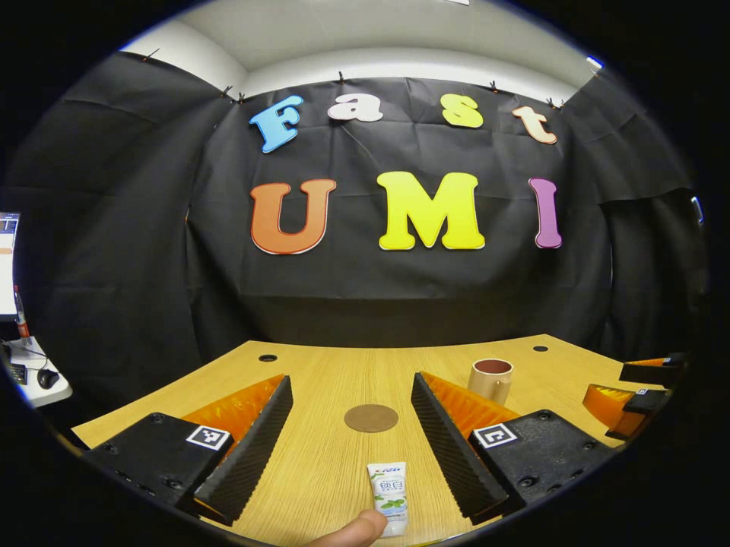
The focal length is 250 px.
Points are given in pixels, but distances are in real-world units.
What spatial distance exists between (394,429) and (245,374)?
0.365 meters

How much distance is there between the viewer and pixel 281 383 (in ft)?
0.429

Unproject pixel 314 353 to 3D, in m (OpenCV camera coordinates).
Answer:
(-0.145, 0.263, 0.648)

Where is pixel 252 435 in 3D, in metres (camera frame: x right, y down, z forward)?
(-0.047, 0.079, 0.072)

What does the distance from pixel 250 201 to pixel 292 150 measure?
10.94 inches

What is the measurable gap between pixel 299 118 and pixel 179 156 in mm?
519

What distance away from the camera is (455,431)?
77mm

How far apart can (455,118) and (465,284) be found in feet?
2.599

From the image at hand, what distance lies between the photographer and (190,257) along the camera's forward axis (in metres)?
0.661

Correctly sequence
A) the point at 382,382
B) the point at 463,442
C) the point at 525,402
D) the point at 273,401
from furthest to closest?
the point at 382,382
the point at 525,402
the point at 273,401
the point at 463,442

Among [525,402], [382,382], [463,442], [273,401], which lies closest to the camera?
[463,442]

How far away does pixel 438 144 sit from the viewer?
770 millimetres

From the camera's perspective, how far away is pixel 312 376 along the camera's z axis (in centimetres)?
49.7

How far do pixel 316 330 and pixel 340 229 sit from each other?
380mm

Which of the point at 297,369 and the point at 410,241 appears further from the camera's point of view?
the point at 410,241

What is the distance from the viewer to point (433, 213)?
0.752 m

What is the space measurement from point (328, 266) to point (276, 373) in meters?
0.395

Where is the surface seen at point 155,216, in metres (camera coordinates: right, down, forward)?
(-0.664, -0.211, 0.527)

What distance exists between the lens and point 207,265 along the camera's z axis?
69.2 centimetres

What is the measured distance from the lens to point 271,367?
1.725ft

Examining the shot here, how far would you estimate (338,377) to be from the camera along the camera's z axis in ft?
1.631

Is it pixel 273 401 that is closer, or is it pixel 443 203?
pixel 273 401

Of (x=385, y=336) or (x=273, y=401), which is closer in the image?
(x=273, y=401)
